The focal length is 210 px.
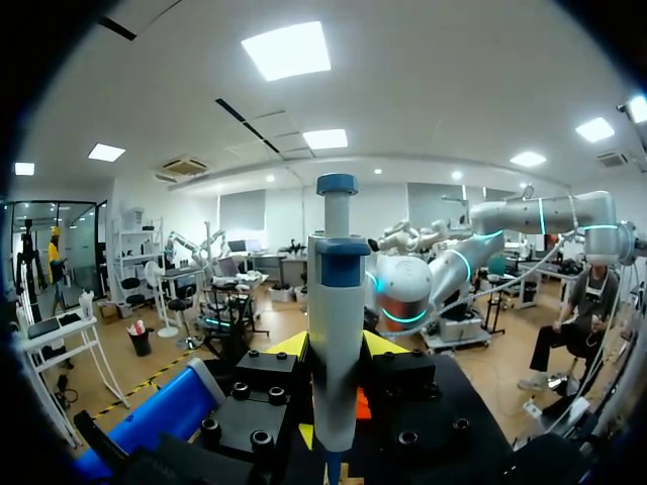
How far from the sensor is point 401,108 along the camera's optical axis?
1954 millimetres

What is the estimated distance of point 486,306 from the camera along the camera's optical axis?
2749 mm

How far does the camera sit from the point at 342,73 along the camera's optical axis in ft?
4.588

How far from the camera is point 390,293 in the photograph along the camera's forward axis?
369 mm

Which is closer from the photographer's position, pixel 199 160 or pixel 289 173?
pixel 199 160

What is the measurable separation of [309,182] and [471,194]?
171.42 inches

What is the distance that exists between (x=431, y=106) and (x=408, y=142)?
113.5 cm

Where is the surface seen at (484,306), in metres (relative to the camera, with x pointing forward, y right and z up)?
(2.777, 2.449, -0.870)

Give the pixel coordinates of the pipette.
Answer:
(336,304)

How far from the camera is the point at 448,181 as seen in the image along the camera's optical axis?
15.044 ft

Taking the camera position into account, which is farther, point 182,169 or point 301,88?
point 182,169

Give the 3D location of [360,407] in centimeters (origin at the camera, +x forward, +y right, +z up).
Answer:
(39.0, 6.0, -34.9)

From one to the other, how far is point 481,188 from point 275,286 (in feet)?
19.226

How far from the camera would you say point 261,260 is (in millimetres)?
5402

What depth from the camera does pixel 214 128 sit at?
2.083m

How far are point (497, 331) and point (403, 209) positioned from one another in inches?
144.72

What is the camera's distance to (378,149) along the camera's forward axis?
129.06 inches

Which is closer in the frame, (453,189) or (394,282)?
(394,282)
